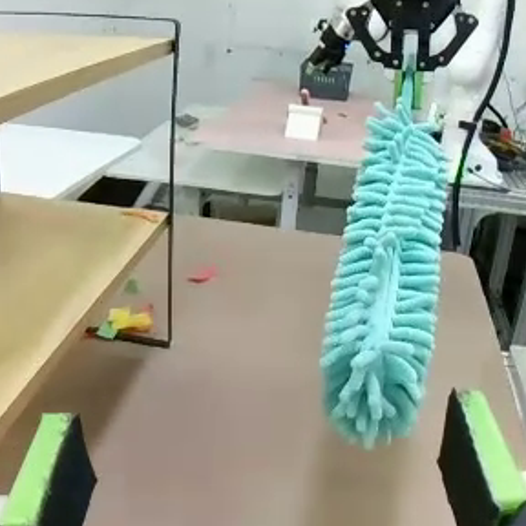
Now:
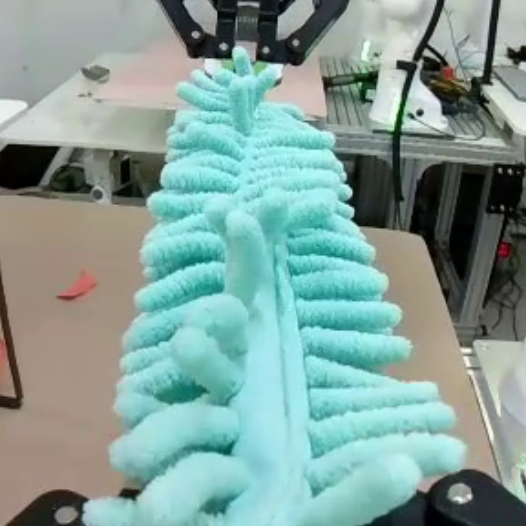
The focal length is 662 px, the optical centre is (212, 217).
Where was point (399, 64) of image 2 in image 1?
[460, 124]
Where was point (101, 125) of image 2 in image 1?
[193, 165]
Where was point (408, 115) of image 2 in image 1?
[467, 170]
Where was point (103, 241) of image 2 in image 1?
[220, 246]
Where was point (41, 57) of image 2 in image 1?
[128, 104]
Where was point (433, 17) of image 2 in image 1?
[492, 83]
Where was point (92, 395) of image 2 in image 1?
[223, 343]
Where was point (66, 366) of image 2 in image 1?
[202, 324]
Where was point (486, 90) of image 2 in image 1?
out of view
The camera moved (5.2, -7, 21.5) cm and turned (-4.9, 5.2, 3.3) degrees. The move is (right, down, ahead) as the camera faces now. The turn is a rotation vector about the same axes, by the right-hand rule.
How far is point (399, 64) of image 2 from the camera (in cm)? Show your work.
Same point in image 1: (460, 124)
Lens distortion: too large to triangulate
Depth ≈ 167.7 cm
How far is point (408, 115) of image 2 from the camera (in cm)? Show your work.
Same point in image 1: (467, 170)
Lens distortion: too large to triangulate
Depth ≈ 172.4 cm
